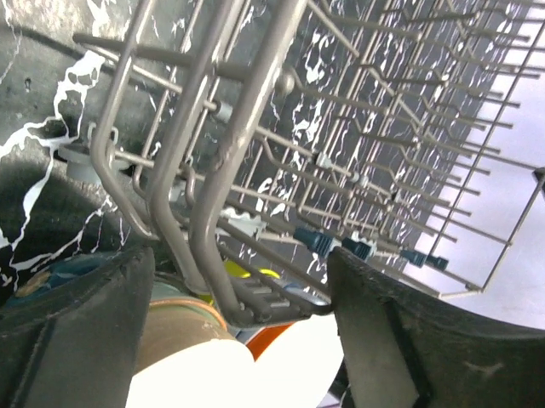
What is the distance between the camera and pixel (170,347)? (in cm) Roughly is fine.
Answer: Around 14 cm
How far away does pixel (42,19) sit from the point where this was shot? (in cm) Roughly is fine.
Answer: Around 17 cm
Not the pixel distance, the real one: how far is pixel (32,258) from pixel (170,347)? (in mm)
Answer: Around 121 mm
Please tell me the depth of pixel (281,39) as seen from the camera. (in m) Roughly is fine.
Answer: Around 0.09 m
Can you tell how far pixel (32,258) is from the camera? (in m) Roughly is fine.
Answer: Around 0.21 m
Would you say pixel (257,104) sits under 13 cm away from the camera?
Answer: Yes
